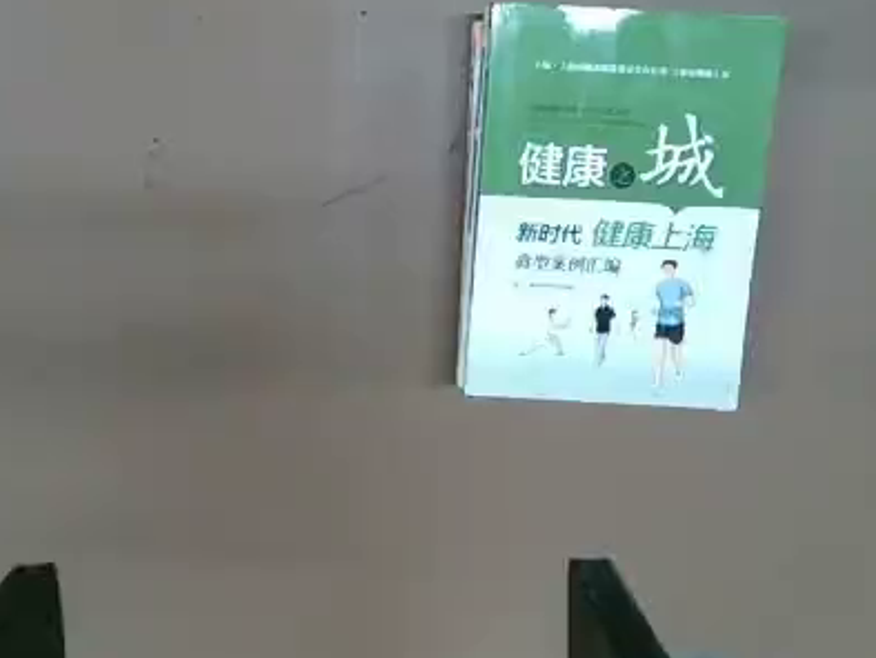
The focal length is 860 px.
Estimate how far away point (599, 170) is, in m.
0.517
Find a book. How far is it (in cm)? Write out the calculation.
Pixel: (616, 121)
Edges: (606, 401), (630, 10)
Apparent size = sqrt((630 - 606)^2 + (401 - 10)^2) = 392 px
Real size: about 23.8 cm
Depth = focal length * real size / apparent size = 860 * 23.8 / 392 = 52.2 cm
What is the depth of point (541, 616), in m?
0.611
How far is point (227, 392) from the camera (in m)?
0.583
